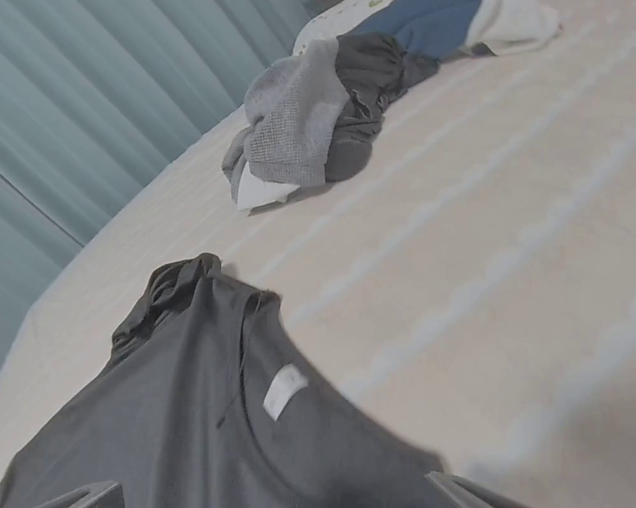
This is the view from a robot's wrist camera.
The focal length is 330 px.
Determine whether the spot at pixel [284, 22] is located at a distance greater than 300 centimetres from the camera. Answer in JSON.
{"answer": false}

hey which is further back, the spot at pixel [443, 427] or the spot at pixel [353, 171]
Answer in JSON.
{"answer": "spot at pixel [353, 171]"}

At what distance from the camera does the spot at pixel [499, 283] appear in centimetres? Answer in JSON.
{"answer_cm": 18.0}

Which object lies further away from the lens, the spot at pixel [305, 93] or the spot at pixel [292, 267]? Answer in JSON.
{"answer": "spot at pixel [305, 93]"}

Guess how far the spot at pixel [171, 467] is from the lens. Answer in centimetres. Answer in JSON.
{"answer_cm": 18.3}

